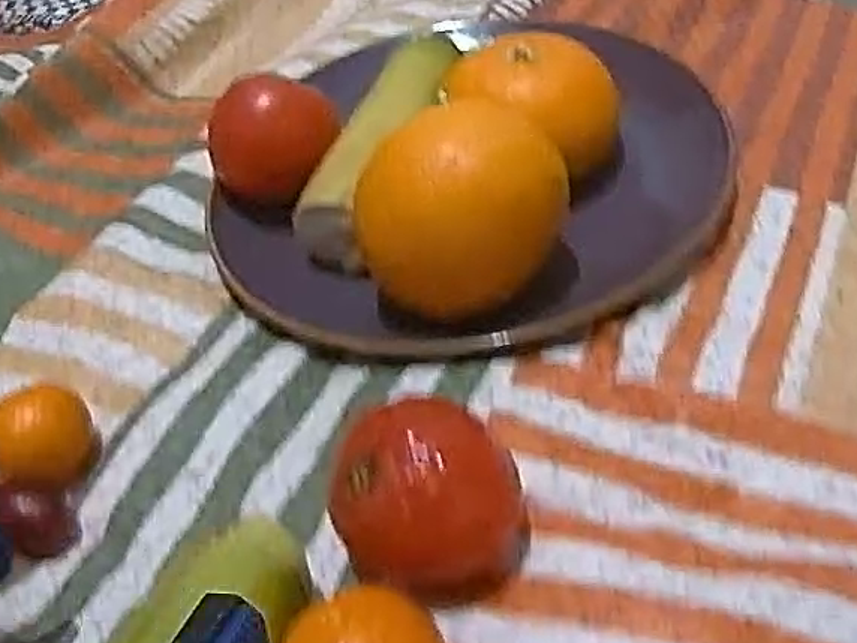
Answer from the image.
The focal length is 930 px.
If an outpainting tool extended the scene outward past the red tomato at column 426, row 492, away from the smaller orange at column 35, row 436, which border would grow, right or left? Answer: right
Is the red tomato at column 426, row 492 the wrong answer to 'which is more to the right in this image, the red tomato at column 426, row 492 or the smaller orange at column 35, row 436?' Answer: no
